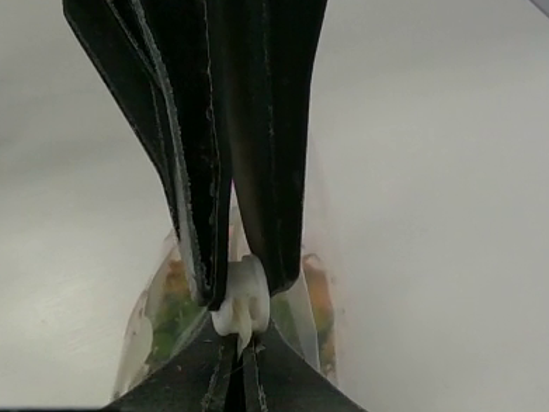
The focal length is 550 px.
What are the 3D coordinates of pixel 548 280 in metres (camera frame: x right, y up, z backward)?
(0.233, -0.064, -0.472)

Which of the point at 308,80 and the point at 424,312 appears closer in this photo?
the point at 308,80

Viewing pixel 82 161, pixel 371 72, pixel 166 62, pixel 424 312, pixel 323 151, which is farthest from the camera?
pixel 371 72

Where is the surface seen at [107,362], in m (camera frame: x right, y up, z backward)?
(-0.119, -0.111, -0.382)

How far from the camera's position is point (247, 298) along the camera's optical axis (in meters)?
0.11

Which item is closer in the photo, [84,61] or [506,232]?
[506,232]

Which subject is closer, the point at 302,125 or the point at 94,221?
the point at 302,125

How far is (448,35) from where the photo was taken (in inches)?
25.58

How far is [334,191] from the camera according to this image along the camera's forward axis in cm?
49.6

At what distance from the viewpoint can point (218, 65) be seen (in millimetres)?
88

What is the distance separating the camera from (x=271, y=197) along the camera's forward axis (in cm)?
9.9

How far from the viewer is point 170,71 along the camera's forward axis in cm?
8.5

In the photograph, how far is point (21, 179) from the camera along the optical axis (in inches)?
18.16

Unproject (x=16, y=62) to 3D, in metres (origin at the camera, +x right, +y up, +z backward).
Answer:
(-0.256, 0.142, -0.540)

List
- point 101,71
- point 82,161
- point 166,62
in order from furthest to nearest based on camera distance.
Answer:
point 82,161 → point 101,71 → point 166,62

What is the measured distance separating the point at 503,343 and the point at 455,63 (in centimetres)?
32.7

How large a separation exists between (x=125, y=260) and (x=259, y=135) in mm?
359

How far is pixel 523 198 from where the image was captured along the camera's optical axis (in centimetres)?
52.1

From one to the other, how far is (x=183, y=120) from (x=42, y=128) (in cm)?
45.5

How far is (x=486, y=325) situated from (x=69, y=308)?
0.32 meters

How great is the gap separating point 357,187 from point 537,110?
0.24 meters

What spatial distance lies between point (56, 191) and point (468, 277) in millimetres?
353

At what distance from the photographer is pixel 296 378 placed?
8.9 centimetres
